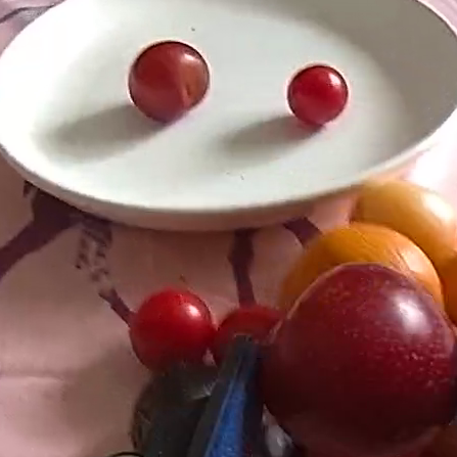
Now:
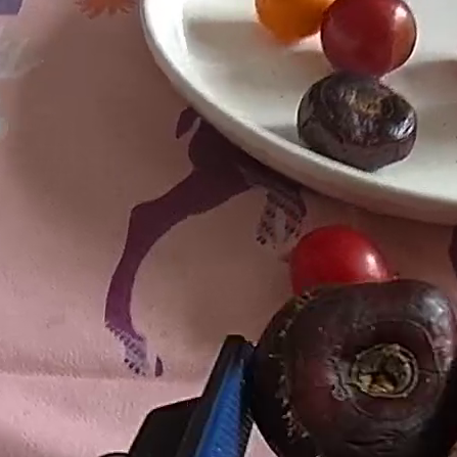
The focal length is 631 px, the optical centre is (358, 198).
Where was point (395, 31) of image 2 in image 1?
[183, 76]
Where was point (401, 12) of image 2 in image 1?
[190, 59]
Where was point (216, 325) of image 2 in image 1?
[38, 335]
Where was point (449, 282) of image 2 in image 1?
[224, 280]
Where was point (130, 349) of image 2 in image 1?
out of view
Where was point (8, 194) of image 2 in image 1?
out of view
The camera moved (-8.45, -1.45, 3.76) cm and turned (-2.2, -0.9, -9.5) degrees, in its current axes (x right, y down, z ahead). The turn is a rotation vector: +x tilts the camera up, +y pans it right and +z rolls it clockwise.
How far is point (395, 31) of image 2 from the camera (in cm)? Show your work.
Match in image 1: (183, 76)
Lens distortion: too large to triangulate
Depth ≈ 25.7 cm
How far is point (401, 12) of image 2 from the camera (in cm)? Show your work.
Match in image 1: (190, 59)
Lens distortion: too large to triangulate
Depth ≈ 25.9 cm
